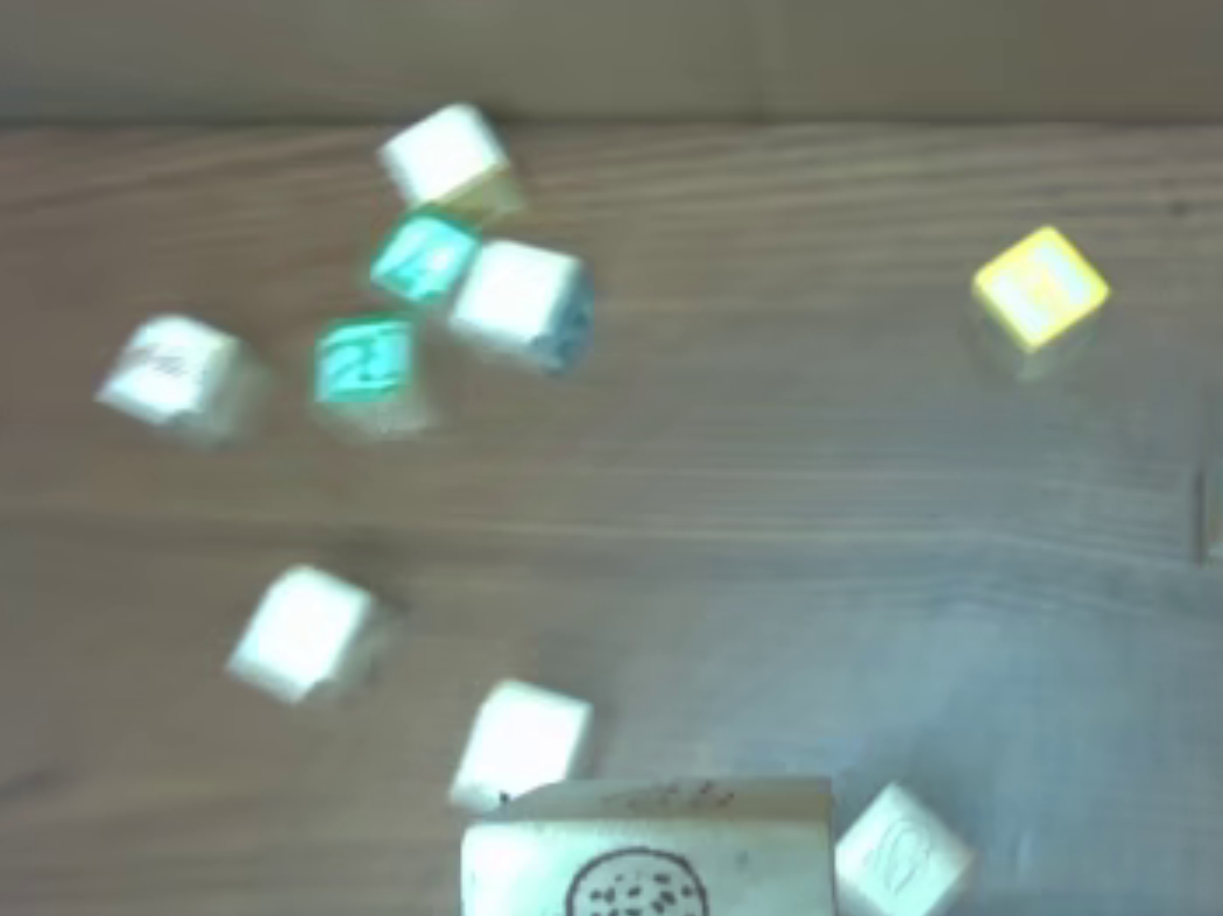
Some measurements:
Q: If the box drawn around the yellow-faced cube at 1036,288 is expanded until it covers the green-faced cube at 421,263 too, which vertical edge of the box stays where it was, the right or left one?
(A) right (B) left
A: (A)
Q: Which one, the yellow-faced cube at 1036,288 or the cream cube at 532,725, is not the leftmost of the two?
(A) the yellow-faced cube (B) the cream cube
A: (A)
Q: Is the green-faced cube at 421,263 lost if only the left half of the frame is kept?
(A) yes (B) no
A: (B)
